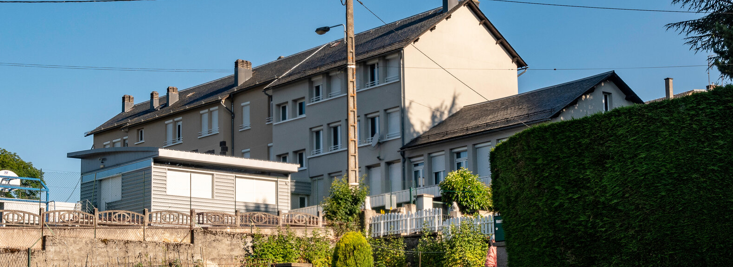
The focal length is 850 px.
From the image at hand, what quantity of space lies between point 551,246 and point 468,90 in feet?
100.0

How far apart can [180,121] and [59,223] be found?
26.6 meters

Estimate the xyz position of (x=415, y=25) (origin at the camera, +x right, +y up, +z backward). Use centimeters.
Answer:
(239, 526, -4180)

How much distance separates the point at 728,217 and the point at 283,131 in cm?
3555

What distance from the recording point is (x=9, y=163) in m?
72.1

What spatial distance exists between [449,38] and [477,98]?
10.7ft

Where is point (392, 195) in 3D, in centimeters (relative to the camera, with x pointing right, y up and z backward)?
(111, -261, -3593)

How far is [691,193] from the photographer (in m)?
9.81

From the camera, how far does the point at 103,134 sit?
5883cm

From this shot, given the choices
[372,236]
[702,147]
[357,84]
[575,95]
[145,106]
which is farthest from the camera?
[145,106]

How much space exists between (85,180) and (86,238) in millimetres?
12781

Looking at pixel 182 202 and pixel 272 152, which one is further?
pixel 272 152

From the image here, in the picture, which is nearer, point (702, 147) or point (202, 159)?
point (702, 147)

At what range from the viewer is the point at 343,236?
2488 cm

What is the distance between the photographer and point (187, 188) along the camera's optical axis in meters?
33.3

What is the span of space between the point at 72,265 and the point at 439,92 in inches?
851

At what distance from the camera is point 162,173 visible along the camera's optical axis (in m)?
32.4

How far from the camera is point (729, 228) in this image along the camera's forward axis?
9430mm

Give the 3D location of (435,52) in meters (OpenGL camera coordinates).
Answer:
(3.26, 3.82, -40.50)

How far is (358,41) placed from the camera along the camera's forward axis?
150ft

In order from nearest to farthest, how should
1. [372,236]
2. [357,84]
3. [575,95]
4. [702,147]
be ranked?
[702,147] < [372,236] < [575,95] < [357,84]

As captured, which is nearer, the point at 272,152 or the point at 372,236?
the point at 372,236

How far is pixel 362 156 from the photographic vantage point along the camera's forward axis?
40.2m
